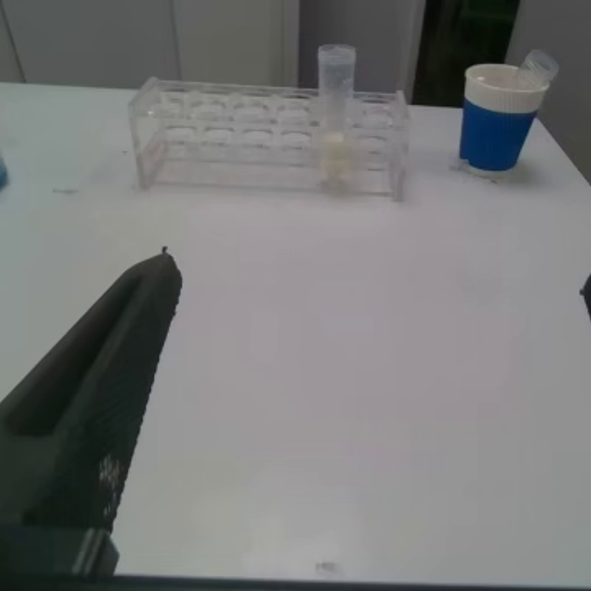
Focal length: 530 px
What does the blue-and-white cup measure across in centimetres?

Around 6.4cm across.

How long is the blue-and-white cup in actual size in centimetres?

Best guess, 10.0cm.

